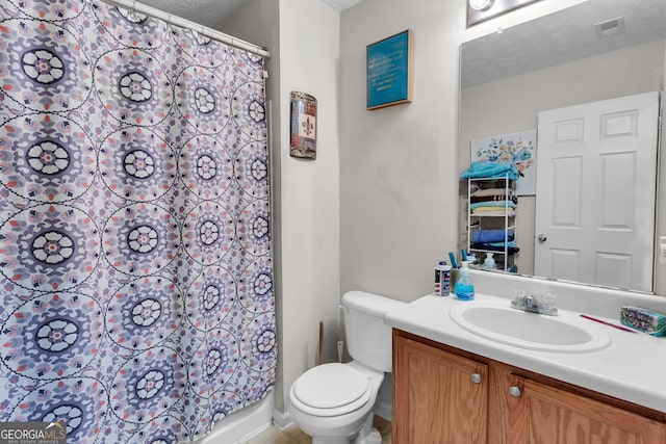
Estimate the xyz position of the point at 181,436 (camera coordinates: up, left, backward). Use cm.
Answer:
(-98, 69, -145)

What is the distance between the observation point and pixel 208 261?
152 centimetres

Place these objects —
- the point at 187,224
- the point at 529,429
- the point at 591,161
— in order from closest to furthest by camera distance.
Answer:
the point at 529,429 < the point at 591,161 < the point at 187,224

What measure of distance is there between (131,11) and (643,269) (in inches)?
86.7

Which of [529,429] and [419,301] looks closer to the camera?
[529,429]

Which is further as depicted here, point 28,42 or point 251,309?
point 251,309

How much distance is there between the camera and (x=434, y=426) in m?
1.16

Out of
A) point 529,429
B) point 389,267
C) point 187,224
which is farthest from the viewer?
point 389,267

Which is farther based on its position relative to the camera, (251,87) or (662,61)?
(251,87)

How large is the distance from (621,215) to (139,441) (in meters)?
2.10

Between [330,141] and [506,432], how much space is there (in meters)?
1.64

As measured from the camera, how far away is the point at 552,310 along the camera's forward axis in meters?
1.24

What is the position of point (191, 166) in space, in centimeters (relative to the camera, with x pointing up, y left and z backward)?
(25, 64, -146)

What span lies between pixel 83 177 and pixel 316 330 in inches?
56.5

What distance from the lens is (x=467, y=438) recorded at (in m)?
1.07

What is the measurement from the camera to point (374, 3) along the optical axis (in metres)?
1.84

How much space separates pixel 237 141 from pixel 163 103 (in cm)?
37

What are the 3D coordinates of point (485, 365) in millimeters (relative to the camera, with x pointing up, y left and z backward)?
(-458, -487, -1020)

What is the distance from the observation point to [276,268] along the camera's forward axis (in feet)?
5.97

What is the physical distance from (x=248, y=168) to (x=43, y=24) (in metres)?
0.89

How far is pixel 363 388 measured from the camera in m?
1.50

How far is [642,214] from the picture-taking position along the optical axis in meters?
1.14

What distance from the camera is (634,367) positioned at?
851 mm
